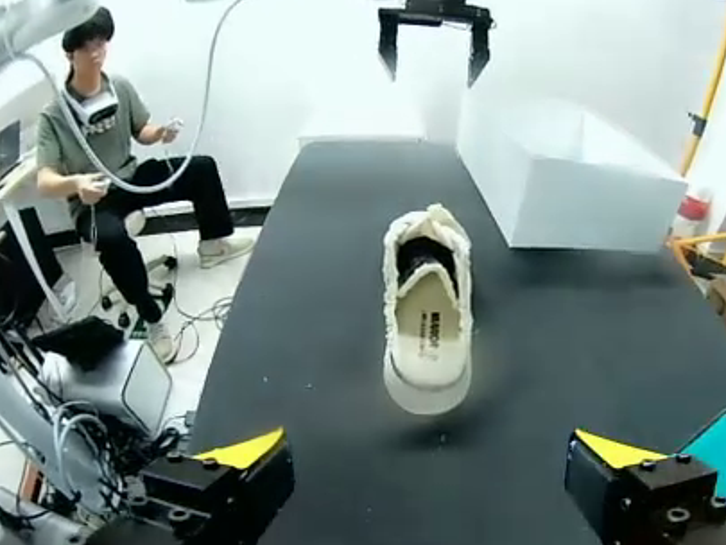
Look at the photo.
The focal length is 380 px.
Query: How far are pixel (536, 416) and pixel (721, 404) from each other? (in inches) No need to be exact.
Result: 10 inches
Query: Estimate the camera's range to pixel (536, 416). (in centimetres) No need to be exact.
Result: 30 centimetres
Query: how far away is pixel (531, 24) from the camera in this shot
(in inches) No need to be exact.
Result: 47 inches
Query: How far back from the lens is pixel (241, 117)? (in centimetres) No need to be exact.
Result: 161 centimetres
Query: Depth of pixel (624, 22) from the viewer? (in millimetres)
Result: 1062 millimetres
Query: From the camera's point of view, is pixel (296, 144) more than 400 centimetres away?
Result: nope
